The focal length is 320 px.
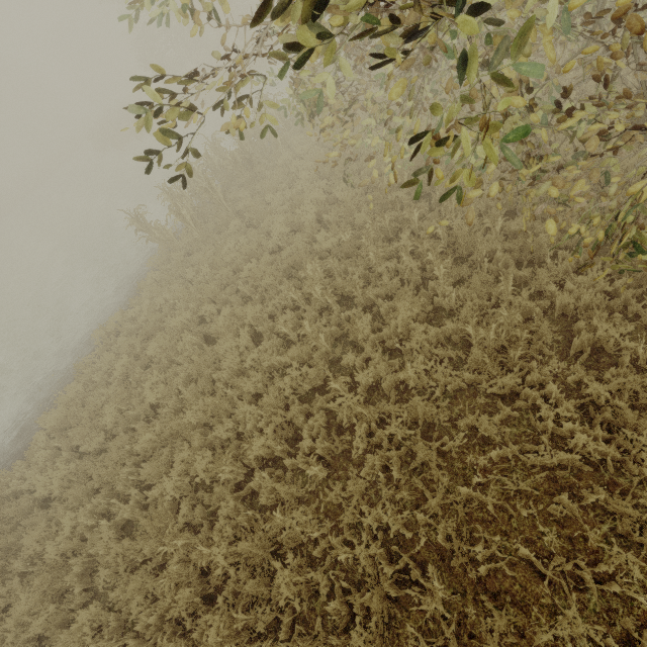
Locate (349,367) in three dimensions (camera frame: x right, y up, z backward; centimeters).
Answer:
(51, -87, -639)

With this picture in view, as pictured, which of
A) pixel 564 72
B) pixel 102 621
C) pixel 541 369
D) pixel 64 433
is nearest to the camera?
pixel 564 72

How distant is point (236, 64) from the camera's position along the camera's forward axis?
2.90m

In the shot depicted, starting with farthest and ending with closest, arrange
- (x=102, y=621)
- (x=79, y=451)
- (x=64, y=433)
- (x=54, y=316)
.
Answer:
(x=54, y=316)
(x=64, y=433)
(x=79, y=451)
(x=102, y=621)

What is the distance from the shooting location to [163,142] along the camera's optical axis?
2.82m

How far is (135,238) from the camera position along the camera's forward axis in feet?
52.2

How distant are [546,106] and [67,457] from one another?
11376 millimetres

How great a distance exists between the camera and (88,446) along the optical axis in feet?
26.2

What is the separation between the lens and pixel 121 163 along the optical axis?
2783 centimetres

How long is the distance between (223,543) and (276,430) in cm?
179

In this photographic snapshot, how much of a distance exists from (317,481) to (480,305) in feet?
13.6

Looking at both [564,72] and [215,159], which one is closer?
[564,72]

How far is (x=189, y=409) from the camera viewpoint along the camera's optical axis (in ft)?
23.7

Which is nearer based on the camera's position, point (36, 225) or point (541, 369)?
point (541, 369)

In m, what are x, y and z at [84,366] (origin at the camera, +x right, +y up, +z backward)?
(-7.48, -1.34, -10.12)

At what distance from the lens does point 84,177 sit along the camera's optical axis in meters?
31.6

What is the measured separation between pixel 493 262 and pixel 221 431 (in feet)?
20.2

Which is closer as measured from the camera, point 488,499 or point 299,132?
point 488,499

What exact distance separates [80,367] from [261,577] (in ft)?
29.1

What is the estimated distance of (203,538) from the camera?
5.34m

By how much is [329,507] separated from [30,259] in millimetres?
28600

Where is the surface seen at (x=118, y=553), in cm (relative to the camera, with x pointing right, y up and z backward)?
(-354, -398, -560)
